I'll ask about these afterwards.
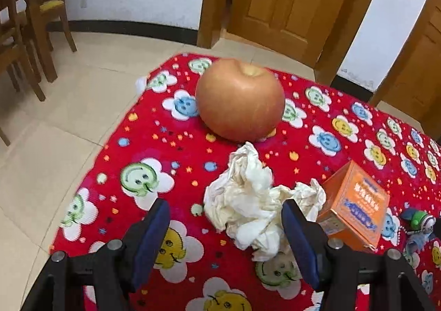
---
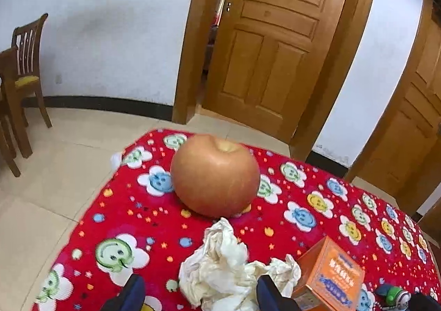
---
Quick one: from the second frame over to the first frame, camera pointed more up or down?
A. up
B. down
B

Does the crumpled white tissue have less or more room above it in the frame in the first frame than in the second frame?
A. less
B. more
A

